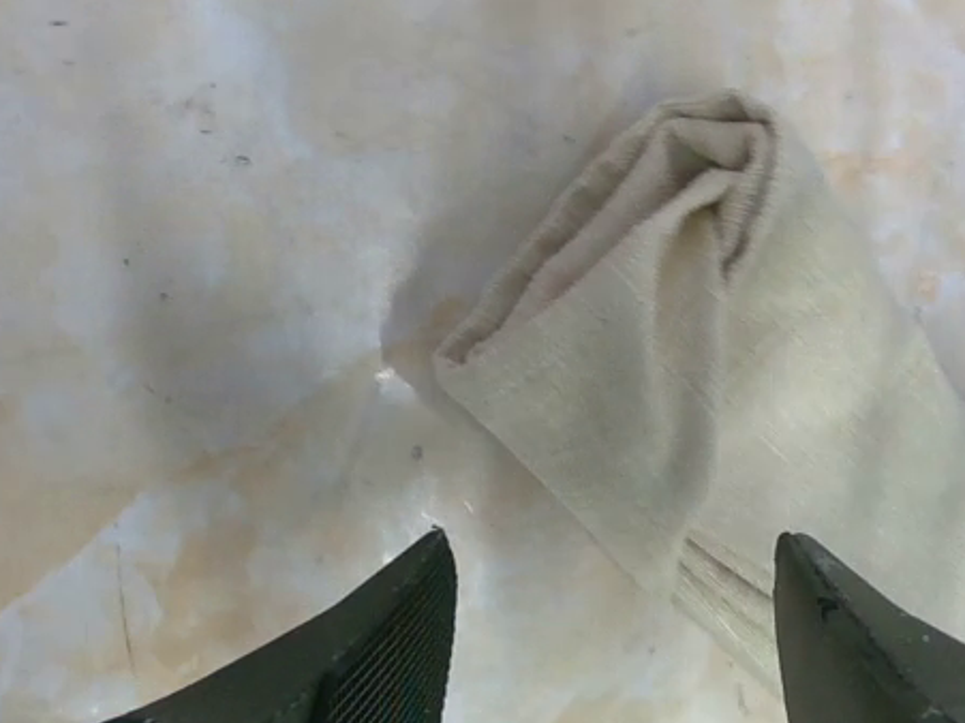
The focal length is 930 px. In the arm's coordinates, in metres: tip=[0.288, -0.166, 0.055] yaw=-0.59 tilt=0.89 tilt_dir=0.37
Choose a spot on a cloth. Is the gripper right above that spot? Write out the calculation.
Cloth: pixel (685, 354)
Going straight down, the gripper lands at: (496, 506)
Error right in the image ≈ 0.019 m
Error up in the image ≈ 0.032 m
Image right, in the arm's axes = (cos(yaw), sin(yaw)) = (cos(-0.59), sin(-0.59)) = (0.831, -0.556)
Image up, in the arm's axes = (-sin(yaw), cos(yaw)) = (0.556, 0.831)
Move = error right × image right + error up × image up = 0.019 × (0.831, -0.556) + 0.032 × (0.556, 0.831) = (0.034, 0.016) m
Target = tip + move = (0.288, -0.166) + (0.034, 0.016) = (0.322, -0.150) m
Length of the move = √(0.034² + 0.016²) = 0.038 m
Lined up (within 0.02 m)? 0.038 ≥ 0.02, so no
